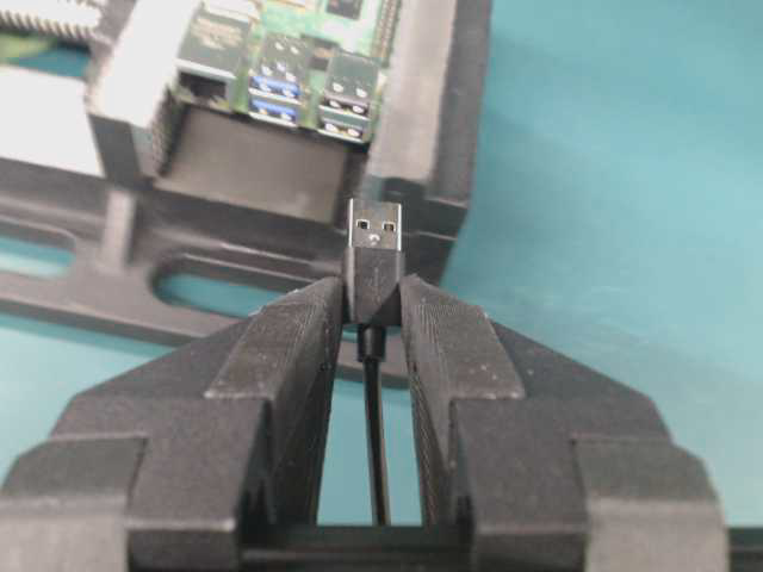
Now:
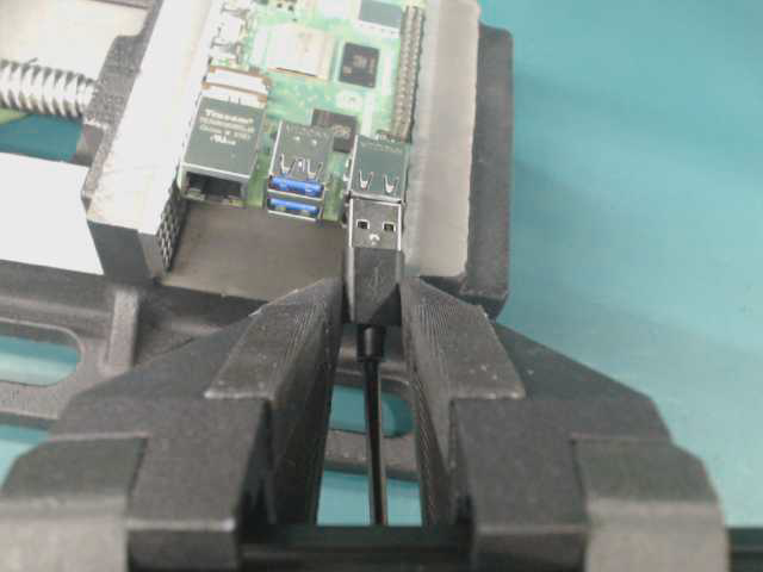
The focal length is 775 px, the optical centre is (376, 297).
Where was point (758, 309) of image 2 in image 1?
[738, 253]
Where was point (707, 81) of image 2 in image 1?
[696, 51]
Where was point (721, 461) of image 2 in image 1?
[696, 386]
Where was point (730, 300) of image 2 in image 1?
[710, 244]
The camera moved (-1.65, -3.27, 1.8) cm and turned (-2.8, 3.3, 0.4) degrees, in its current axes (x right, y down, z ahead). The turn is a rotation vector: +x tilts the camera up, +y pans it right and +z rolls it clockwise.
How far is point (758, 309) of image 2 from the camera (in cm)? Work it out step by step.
In image 1: (738, 253)
Lens distortion: small
With the camera's turn undone = (738, 253) rotated by (2.8, -3.3, -0.4) degrees = (686, 214)
Disparity in y = 214 − 309 = -95 px
Pixels from centre = 214 − 297 = -83 px
Depth = (focal length × move down − pixels from centre × move ahead) ÷ disparity = (775 × (-3.27) − (-83) × 1.8) ÷ (-95) = (-2534.25 − (-149.4)) ÷ (-95) = -2384.85 ÷ (-95) = 25.1 cm
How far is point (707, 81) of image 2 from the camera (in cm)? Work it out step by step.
In image 1: (696, 51)
Lens distortion: small
With the camera's turn undone = (696, 51) rotated by (2.8, -3.3, -0.4) degrees = (648, 12)
Disparity in y = 12 − 81 = -69 px
Pixels from centre = 12 − 297 = -285 px
Depth = (focal length × move down − pixels from centre × move ahead) ÷ disparity = (775 × (-3.27) − (-285) × 1.8) ÷ (-69) = (-2534.25 − (-513)) ÷ (-69) = -2021.25 ÷ (-69) = 29.3 cm
